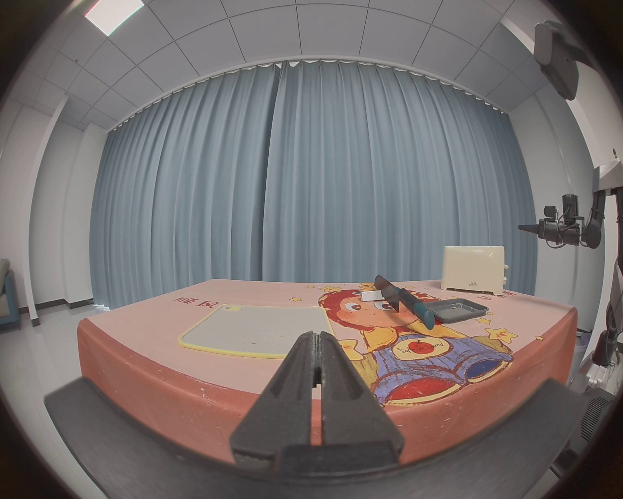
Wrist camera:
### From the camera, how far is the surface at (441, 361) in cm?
16.1cm.

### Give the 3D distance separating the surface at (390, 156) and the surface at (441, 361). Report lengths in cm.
141.1cm.

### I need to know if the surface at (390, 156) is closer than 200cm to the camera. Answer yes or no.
Yes.

